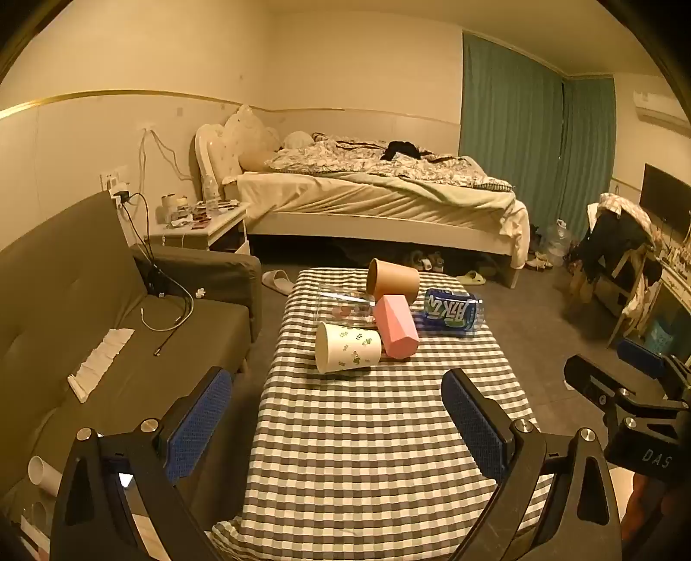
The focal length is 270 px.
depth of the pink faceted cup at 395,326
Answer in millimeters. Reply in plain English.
The camera is separated from the pink faceted cup at 395,326 by 389 mm.
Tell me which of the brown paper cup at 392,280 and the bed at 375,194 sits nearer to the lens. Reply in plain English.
Of the brown paper cup at 392,280 and the bed at 375,194, the one in front from the camera's view is the brown paper cup.
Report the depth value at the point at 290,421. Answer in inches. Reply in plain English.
Seen from the camera, the point at 290,421 lies at a depth of 11.9 in.
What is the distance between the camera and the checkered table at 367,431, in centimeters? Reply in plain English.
The checkered table at 367,431 appears at a camera distance of 29.5 cm.
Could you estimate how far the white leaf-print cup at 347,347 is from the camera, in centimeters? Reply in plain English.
The depth of the white leaf-print cup at 347,347 is 34.1 cm.
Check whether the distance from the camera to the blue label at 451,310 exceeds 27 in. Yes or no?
No.
